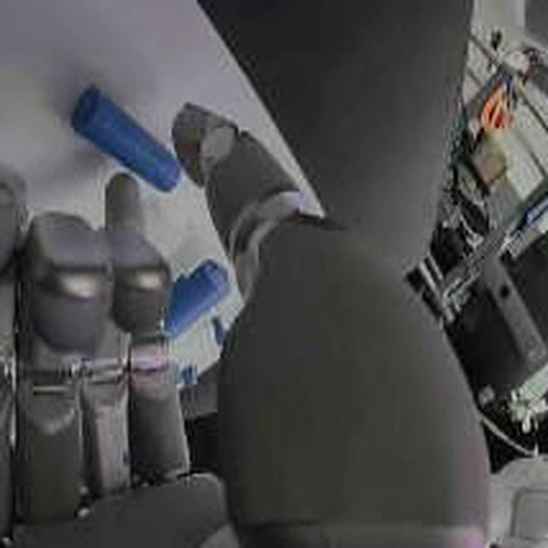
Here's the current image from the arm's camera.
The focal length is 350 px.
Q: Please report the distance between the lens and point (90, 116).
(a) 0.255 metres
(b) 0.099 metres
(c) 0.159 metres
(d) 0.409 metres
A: (b)
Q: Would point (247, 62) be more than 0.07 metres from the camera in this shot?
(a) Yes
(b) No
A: (a)
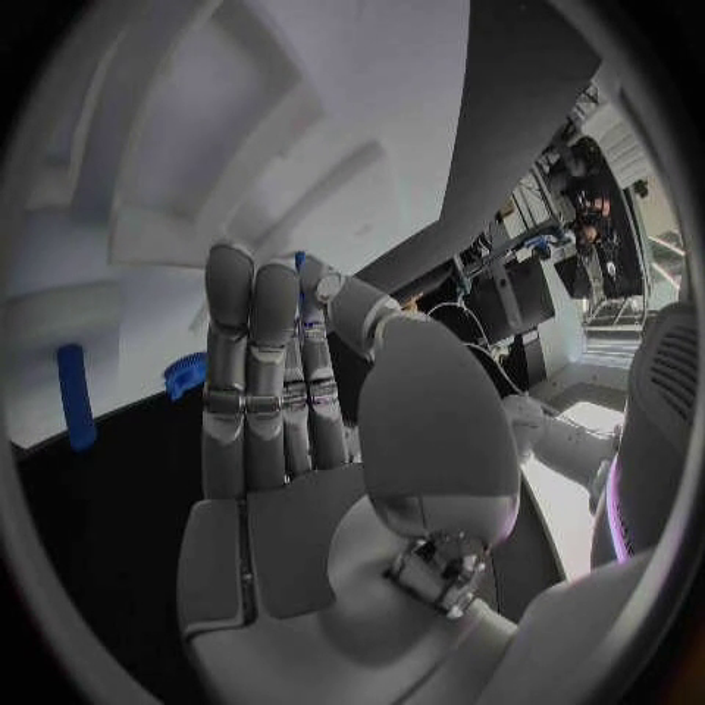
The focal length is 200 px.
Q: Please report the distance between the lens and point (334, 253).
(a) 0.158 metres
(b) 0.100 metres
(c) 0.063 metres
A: (a)
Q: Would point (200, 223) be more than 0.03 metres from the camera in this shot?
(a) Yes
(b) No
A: (a)
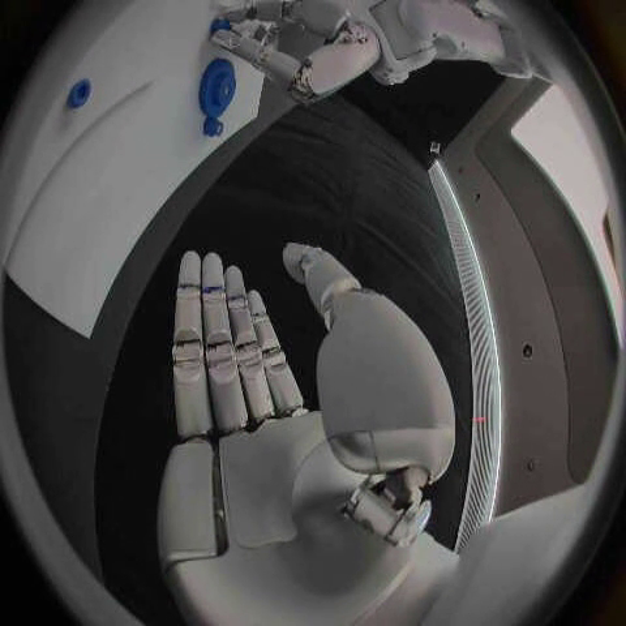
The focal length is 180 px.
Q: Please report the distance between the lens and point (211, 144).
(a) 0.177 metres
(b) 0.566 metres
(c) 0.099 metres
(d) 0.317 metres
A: (a)
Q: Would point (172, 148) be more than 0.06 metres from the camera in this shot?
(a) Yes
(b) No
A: (a)
